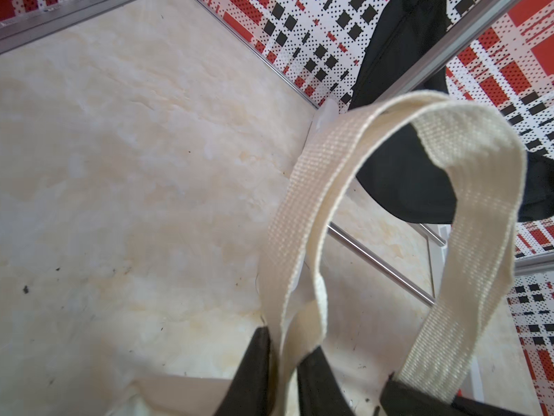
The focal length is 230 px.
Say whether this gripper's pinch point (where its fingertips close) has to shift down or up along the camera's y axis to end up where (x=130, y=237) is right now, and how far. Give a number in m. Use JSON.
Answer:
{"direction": "up", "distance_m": 0.023}

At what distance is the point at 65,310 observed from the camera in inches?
7.35

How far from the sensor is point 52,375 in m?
0.170

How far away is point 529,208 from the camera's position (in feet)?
0.808

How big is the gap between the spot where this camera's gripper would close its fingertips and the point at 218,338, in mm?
169

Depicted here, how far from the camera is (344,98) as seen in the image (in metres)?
0.550

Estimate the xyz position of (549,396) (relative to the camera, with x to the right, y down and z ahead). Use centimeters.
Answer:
(69.5, 44.8, 58.2)

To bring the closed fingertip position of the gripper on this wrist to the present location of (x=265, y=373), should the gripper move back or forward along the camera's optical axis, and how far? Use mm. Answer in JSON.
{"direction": "back", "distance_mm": 23}

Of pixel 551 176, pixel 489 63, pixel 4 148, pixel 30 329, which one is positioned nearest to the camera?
pixel 30 329

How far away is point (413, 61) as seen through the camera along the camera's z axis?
26.8 centimetres

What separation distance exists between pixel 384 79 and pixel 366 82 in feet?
0.070

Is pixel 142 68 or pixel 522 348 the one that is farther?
pixel 522 348

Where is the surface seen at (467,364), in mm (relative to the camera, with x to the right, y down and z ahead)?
(90, 69, 109)

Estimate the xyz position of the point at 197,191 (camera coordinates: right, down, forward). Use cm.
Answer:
(-9.6, -1.9, 28.6)

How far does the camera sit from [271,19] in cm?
47.0

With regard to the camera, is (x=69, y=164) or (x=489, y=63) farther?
(x=489, y=63)

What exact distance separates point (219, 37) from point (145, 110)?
9.19 inches

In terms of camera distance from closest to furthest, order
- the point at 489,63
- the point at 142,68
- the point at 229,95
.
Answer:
1. the point at 142,68
2. the point at 229,95
3. the point at 489,63

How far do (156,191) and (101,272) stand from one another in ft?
0.295

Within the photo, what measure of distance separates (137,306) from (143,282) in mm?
20

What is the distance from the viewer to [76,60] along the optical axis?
0.269m

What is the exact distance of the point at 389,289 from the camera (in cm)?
41.0

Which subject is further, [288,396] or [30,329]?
[30,329]

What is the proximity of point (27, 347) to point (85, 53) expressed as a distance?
0.287 metres

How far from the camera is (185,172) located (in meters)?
0.288

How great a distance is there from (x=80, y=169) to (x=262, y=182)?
206 mm

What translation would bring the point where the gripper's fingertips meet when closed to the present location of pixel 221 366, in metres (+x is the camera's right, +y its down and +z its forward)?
(-0.055, 0.093, 0.132)
